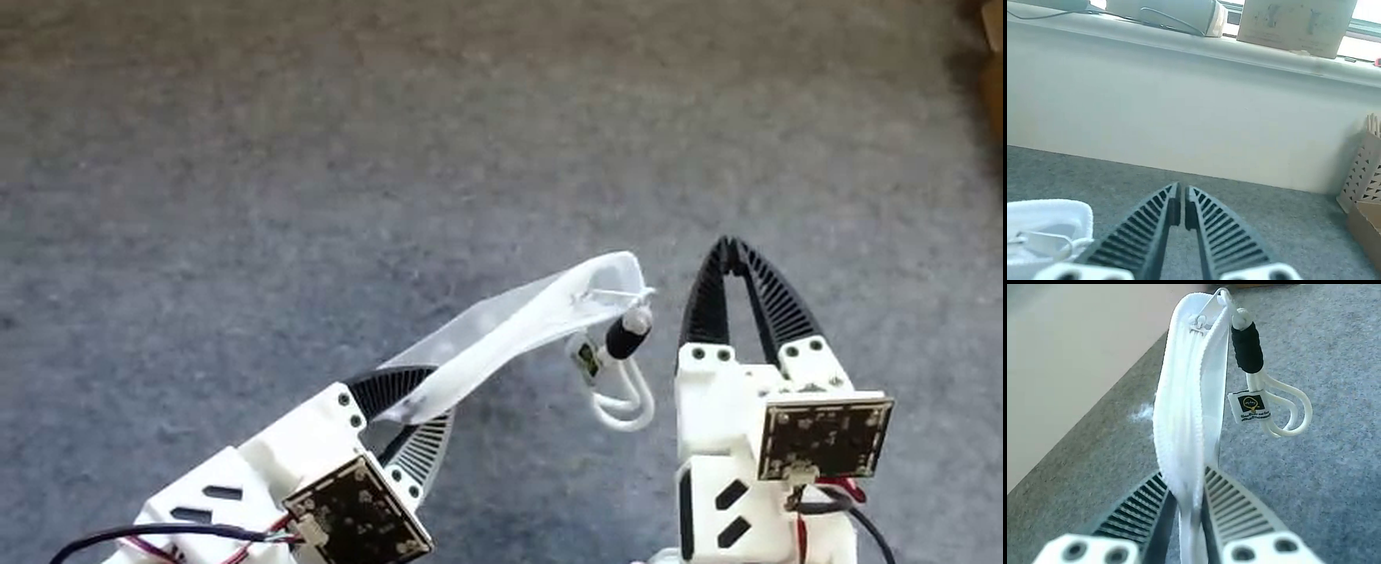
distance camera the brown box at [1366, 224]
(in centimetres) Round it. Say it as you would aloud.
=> Forty-two centimetres
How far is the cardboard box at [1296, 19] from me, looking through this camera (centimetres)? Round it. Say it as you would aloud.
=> Forty-two centimetres
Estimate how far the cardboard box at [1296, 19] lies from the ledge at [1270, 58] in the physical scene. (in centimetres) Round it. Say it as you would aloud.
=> Seven centimetres
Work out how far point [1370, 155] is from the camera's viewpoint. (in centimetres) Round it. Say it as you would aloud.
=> Forty-six centimetres
